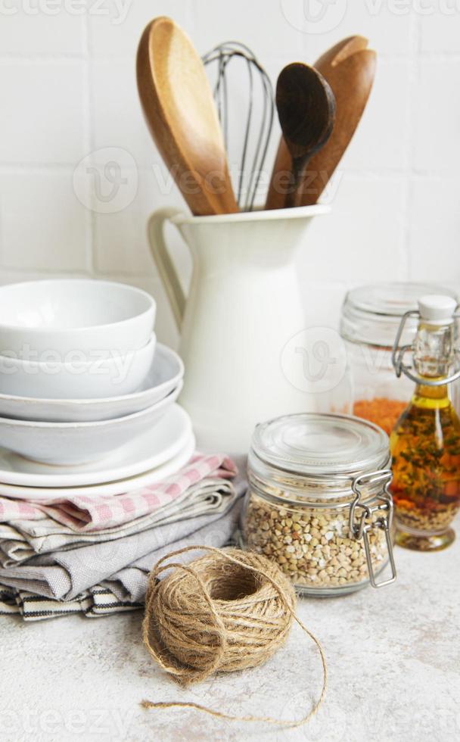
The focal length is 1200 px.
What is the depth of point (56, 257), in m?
1.180
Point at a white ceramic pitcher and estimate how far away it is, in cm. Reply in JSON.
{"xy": [235, 317], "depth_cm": 101.3}
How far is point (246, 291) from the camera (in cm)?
101.1
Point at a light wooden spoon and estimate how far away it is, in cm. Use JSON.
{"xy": [184, 118], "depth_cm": 97.4}
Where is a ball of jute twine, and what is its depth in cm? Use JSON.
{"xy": [219, 620], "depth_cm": 80.3}
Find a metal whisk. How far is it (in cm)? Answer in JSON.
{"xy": [253, 116], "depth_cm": 111.2}
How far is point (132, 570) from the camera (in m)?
0.883
